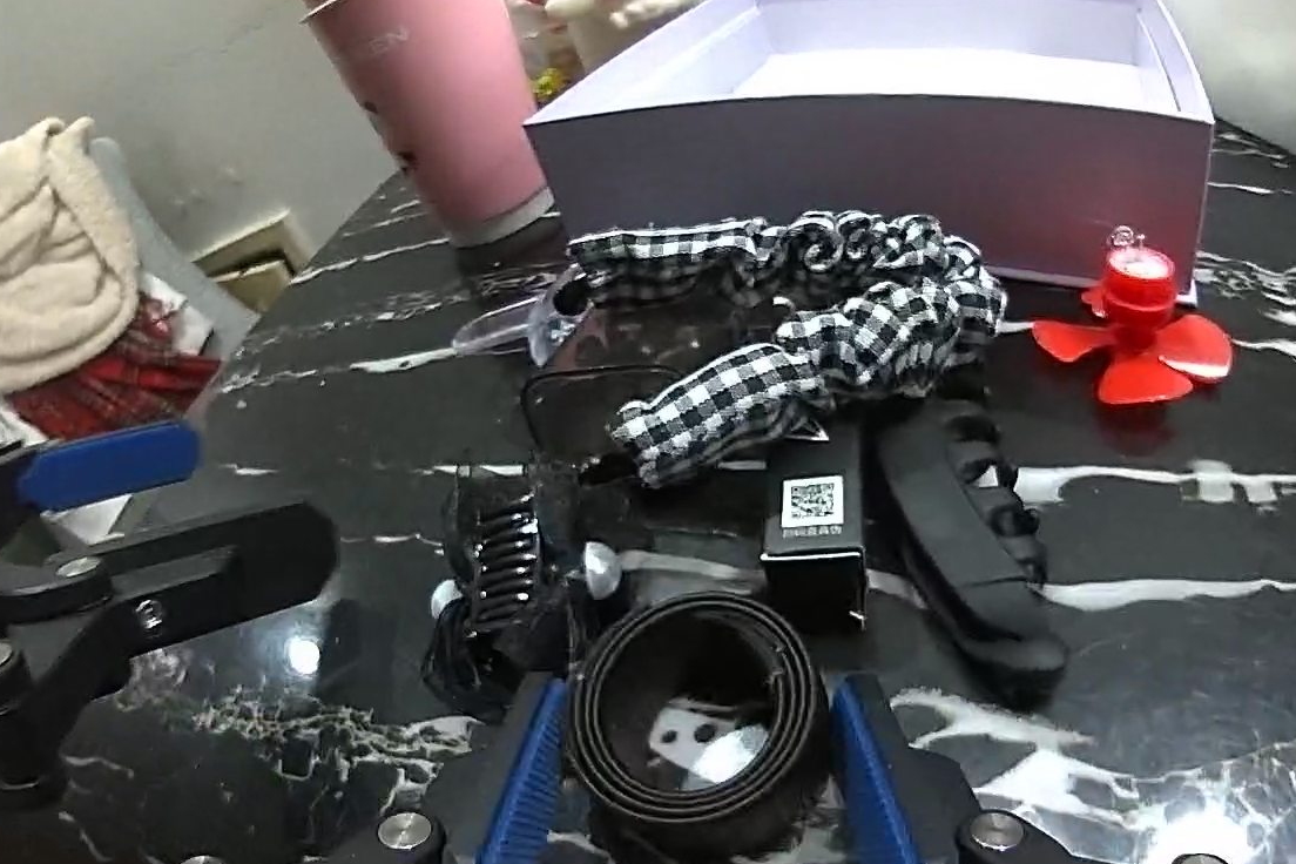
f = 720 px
Prompt: If the lilac cardboard box at [947, 29] were slid straight up to the top edge of the photo, would it still be in the right half?
Response: yes

Prompt: To protect a centred gripper from the lilac cardboard box at [947, 29], on which side should a bumper pad go, right or left?
Response: right

